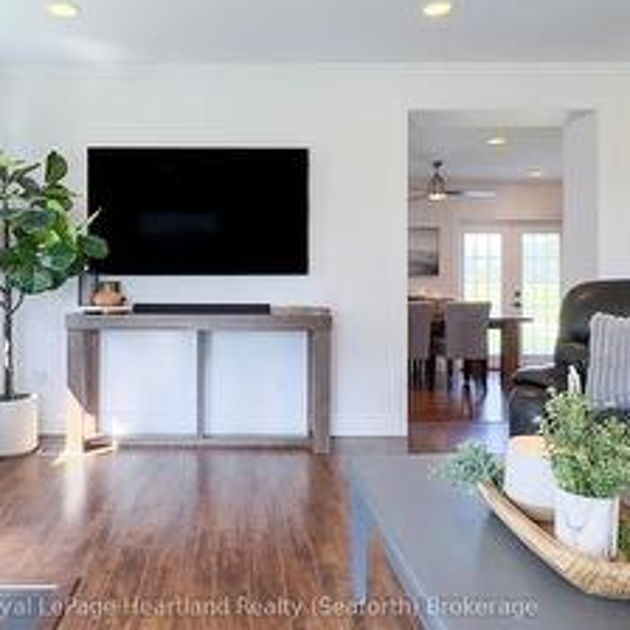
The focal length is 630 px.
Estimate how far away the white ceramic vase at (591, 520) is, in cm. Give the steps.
Opposite edges: (557, 489), (615, 557)
Actual size ≈ 17.2 cm
Size in pixels = √((615 - 557)² + (557 - 489)²) = 89 px
Distance from the camera = focal length × actual size / size in pixels = 630 × 17.2 / 89 = 121.8 cm
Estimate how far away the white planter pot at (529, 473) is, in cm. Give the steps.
Opposite edges: (536, 435), (530, 518)
Actual size ≈ 18.7 cm
Size in pixels = √((536 - 530)² + (518 - 435)²) = 83 px
Distance from the camera = focal length × actual size / size in pixels = 630 × 18.7 / 83 = 141.9 cm
